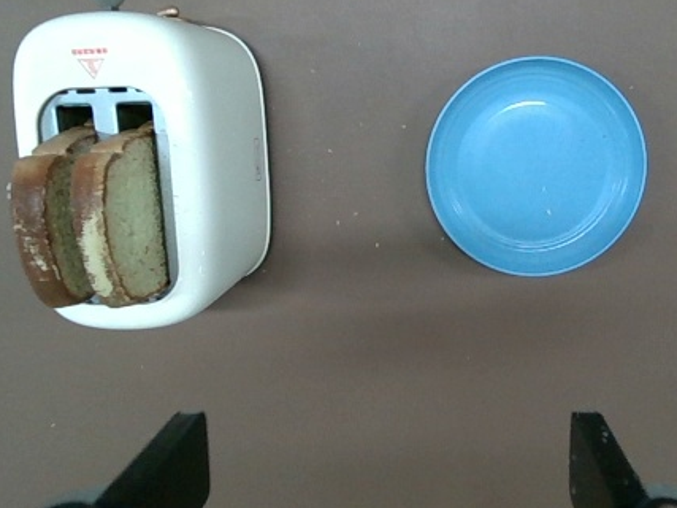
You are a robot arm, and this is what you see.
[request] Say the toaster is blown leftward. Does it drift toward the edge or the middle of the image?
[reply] the edge
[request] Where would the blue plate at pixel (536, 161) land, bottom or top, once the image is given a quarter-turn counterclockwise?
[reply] top
